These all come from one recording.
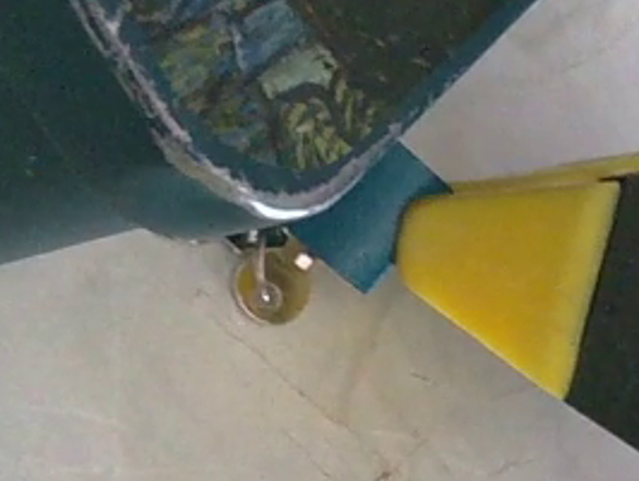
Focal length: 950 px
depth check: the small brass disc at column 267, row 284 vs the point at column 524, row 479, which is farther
The point at column 524, row 479.
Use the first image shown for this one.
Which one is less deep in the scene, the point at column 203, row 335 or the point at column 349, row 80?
The point at column 349, row 80.
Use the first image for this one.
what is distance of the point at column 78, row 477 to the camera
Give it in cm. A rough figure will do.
About 14 centimetres.
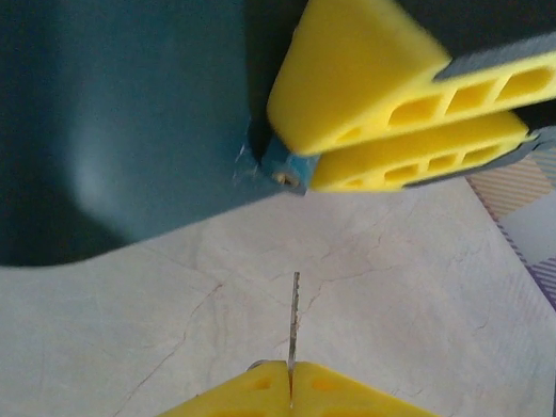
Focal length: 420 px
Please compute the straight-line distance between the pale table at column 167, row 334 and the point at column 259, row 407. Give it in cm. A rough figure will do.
About 13 centimetres.
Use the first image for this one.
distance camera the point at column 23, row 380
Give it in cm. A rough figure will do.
About 14 centimetres.
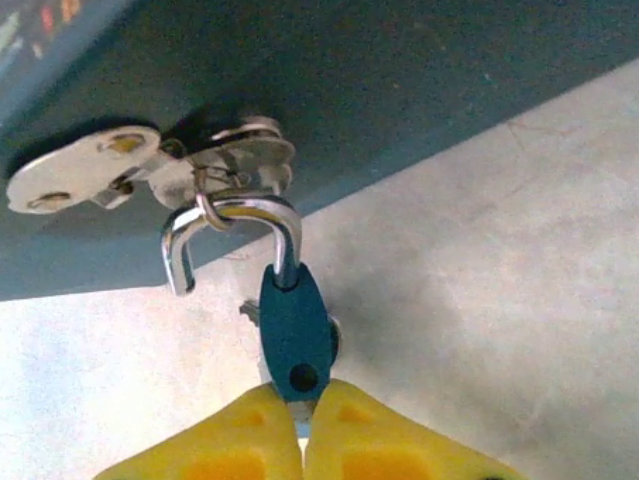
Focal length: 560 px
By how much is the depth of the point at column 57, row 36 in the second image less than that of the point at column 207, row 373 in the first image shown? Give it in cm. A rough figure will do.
10 centimetres.
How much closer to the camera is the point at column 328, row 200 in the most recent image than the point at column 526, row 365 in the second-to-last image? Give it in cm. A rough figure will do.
30 centimetres.
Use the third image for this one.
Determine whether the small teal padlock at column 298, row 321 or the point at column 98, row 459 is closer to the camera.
The small teal padlock at column 298, row 321.
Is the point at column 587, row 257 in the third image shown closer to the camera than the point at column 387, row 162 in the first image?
Yep.
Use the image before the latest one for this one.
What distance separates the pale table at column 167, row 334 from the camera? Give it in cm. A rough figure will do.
About 19 centimetres.
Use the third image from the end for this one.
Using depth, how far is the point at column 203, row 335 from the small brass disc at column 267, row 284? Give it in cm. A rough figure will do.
About 2 centimetres.
